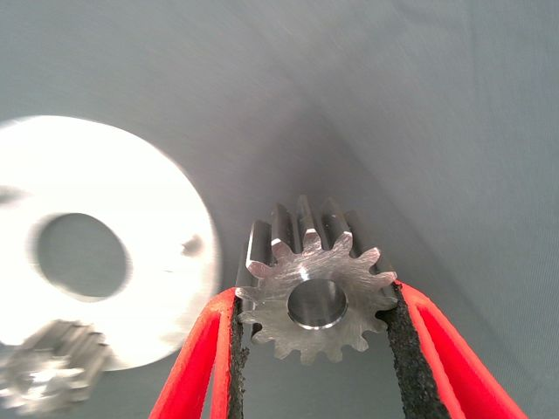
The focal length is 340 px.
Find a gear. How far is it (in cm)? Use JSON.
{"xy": [309, 288], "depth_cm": 9.2}
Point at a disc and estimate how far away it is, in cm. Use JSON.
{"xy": [65, 165], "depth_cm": 15.2}
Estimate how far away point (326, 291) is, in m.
0.09
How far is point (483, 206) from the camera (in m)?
0.17
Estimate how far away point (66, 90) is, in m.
0.15
